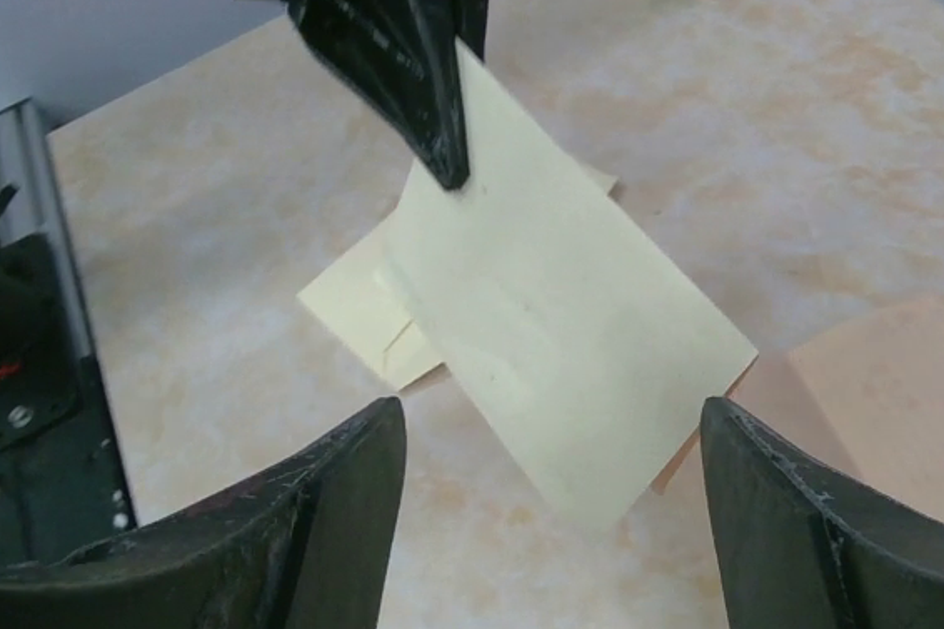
If the hand keeps moving straight where it points, how far until the fingertips are level with the pale sheet at (584, 341)? Round it. Use a full sentence.
=> The along-axis distance from the fingertips to the pale sheet at (584, 341) works out to 5 cm.
